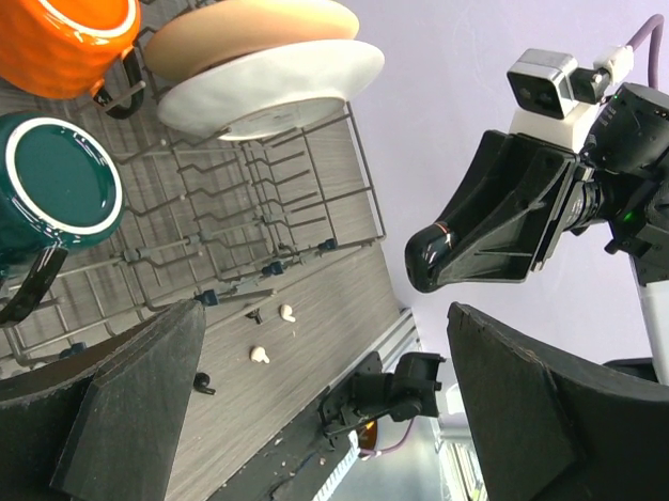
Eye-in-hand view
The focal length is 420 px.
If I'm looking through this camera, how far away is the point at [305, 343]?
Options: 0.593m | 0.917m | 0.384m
0.593m
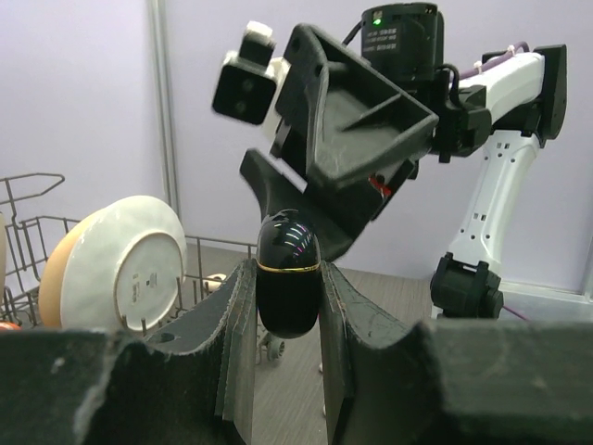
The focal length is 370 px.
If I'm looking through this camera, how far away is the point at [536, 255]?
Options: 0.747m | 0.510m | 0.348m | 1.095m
0.747m
